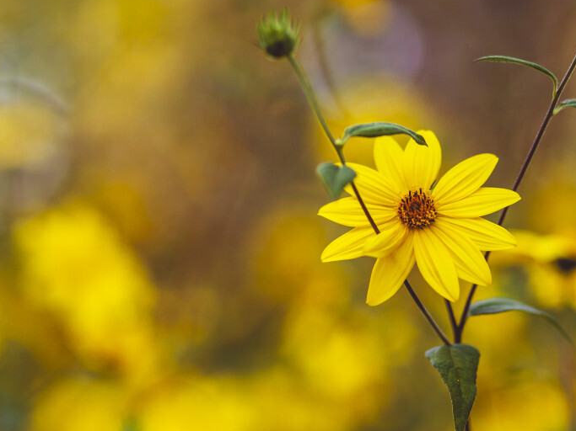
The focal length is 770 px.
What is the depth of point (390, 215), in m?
0.266
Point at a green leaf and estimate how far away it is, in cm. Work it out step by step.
Location: (514, 307)
Opposite edges: (476, 301), (575, 343)
Span in pixels = √((575 - 476)² + (343 - 301)²) = 108 px
Physical span ≈ 3.4 cm
Distance from the camera = focal length × physical span / span in pixels = 770 × 3.4 / 108 = 24.2 cm
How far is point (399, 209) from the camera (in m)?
0.267
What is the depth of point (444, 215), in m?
0.260
